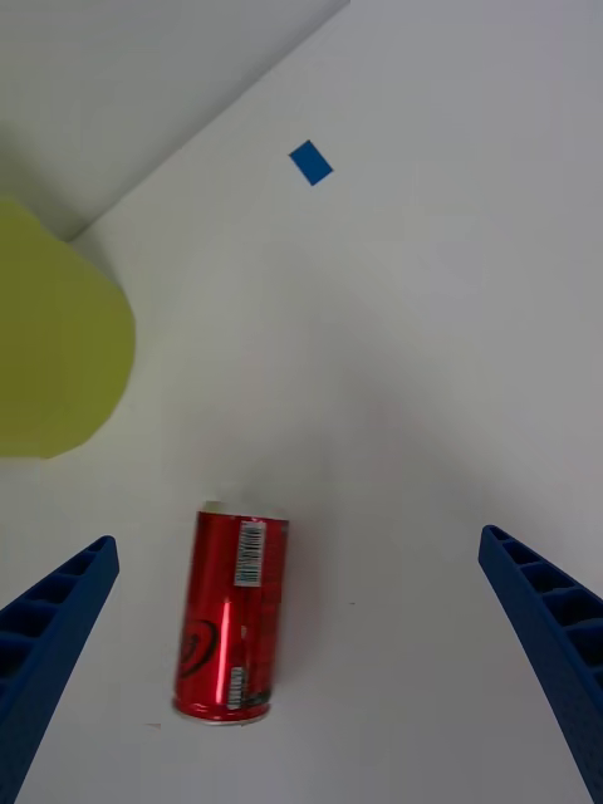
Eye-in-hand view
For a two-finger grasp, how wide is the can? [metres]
0.050
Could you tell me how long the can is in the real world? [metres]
0.100
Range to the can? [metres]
0.246
